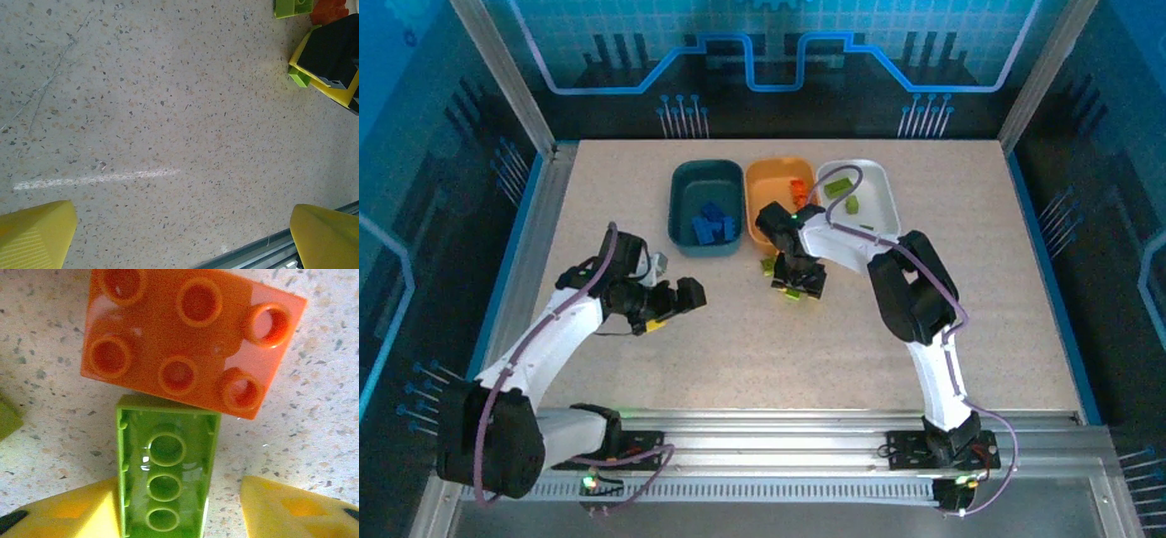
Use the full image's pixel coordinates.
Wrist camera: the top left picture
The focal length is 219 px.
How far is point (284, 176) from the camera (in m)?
0.32
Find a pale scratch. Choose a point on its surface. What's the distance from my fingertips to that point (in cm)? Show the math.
Where the fingertips would meet: at (182, 214), depth: about 9.3 cm
Pale scratch: at (95, 179), depth: about 16.9 cm
Ahead = object depth - fingertip depth = 16.9 - 9.3 = 7.6 cm
Right of the fingertips: about -6.6 cm
Down from the fingertips: about 0.1 cm
Total distance = sqrt(ahead^2 + right^2 + down^2) = sqrt(7.6^2 + (-6.6)^2 + 0.1^2) = 10.1 cm
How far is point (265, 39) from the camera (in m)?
0.22
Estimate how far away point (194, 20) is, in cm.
17.7
